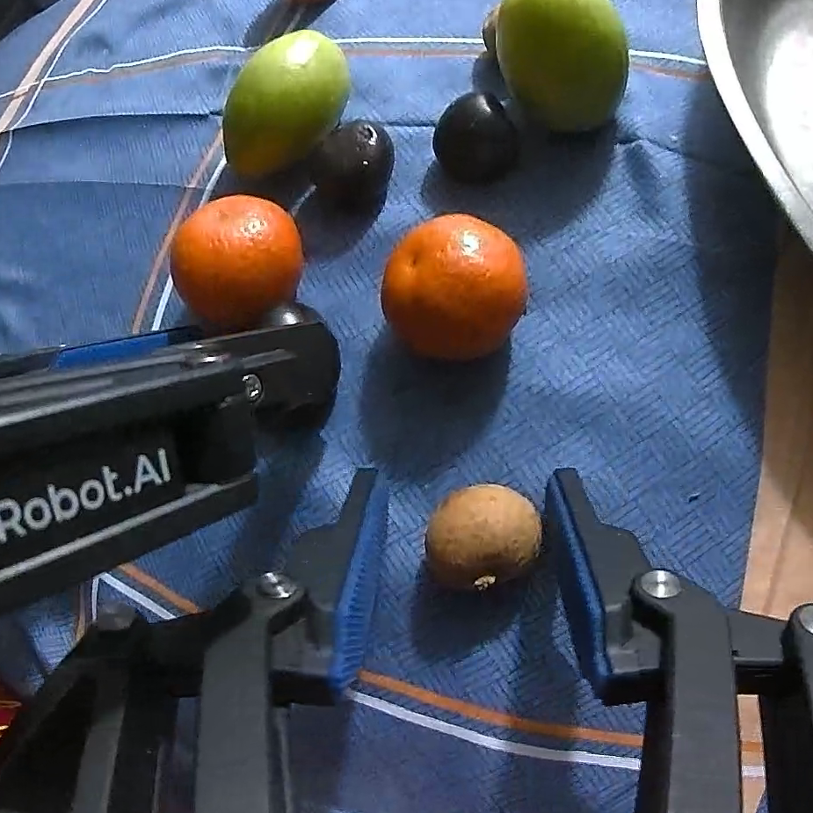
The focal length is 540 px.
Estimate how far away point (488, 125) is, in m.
0.141
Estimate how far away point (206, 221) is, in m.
0.128
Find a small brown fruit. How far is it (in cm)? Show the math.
Location: (483, 535)
Endpoints: (424, 537), (542, 537)
Size in the image = 542 - 424 = 118 px
True size ~ 2.4 cm
Distance = focal length * true size / size in the image = 540 * 2.4 / 118 = 11.0 cm
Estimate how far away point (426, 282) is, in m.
0.117
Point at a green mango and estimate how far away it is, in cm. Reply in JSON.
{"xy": [286, 100], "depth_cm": 14.0}
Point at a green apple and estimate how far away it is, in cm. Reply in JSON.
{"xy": [562, 52], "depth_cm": 12.7}
